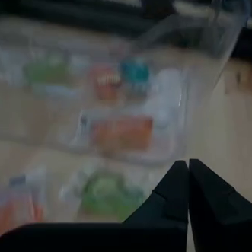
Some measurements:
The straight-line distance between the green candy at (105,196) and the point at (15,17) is 29.1 cm.
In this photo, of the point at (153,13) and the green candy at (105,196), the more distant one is the point at (153,13).
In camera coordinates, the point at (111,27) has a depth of 31.9 cm.
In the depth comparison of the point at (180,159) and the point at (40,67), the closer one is the point at (180,159).
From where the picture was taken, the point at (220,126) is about 20.7 cm away.
